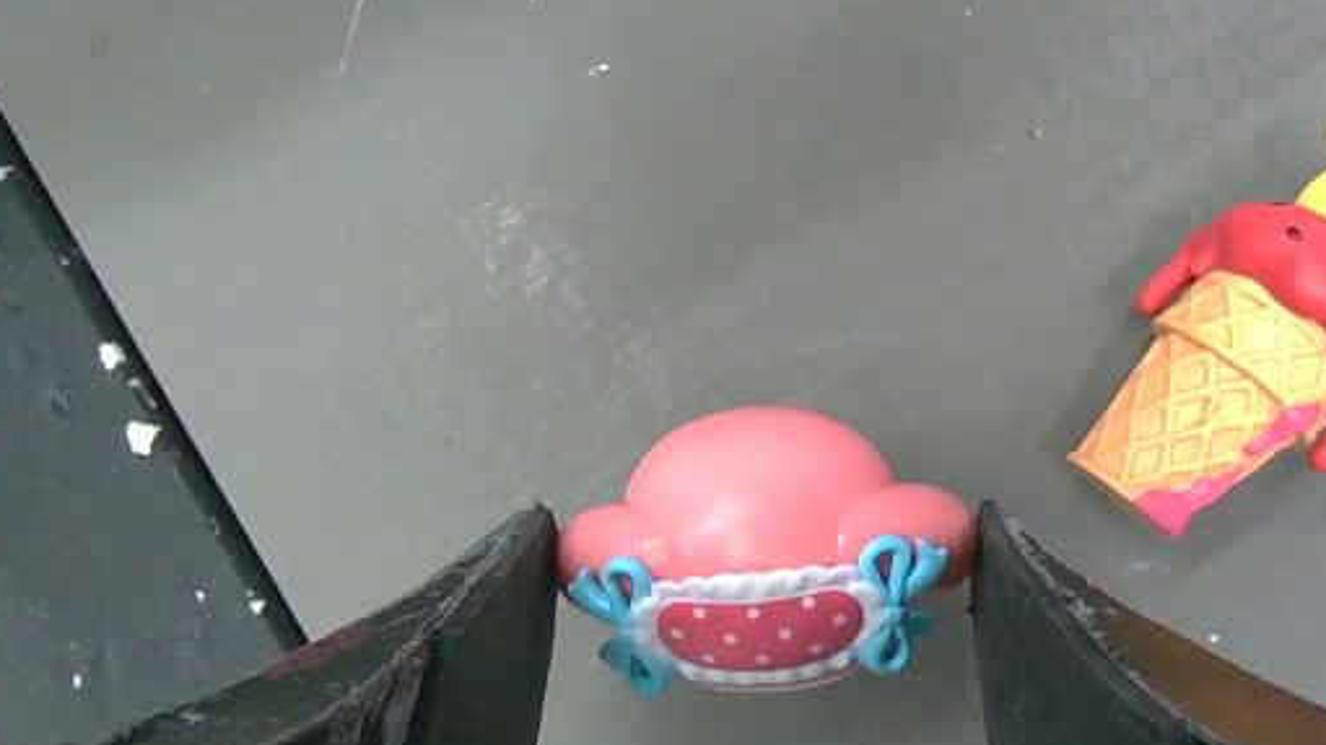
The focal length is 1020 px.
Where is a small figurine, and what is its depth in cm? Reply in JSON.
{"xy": [764, 556], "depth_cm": 12.7}
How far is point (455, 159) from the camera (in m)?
0.195
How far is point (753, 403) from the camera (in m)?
0.186
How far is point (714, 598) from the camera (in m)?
0.126
